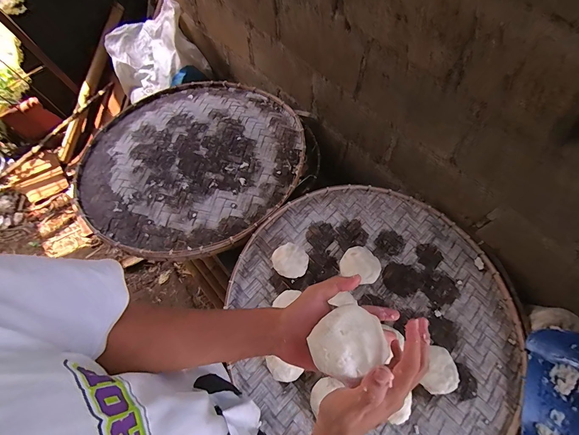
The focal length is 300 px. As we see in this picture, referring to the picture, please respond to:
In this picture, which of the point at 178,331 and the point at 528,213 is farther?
the point at 528,213

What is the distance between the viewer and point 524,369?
27.45 inches

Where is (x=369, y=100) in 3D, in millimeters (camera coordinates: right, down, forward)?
(219, -318, 822)

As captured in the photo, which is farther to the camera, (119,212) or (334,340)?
(119,212)

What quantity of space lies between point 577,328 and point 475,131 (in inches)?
21.05

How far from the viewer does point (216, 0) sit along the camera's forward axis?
1056 mm

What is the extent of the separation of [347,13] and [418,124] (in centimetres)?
30.7

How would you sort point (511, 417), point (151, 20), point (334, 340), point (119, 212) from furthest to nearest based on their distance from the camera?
point (151, 20), point (119, 212), point (511, 417), point (334, 340)

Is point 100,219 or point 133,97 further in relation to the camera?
point 133,97

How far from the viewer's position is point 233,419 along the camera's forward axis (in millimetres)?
469

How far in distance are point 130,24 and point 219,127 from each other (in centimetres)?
76.1

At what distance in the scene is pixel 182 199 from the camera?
85.9 centimetres

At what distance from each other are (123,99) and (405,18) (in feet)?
4.500

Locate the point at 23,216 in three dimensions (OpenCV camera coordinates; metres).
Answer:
(-1.259, -0.003, 1.426)

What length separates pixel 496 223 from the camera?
773 mm

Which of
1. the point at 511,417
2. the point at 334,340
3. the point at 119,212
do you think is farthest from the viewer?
the point at 119,212

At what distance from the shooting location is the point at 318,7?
2.450ft

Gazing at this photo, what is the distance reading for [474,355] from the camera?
709 millimetres

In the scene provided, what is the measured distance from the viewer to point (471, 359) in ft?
2.308

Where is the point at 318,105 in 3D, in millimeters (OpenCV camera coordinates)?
(97, -370, 1004)

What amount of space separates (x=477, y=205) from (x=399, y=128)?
28.5cm

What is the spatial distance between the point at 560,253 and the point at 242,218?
0.766 meters

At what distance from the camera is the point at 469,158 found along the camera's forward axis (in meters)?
0.704
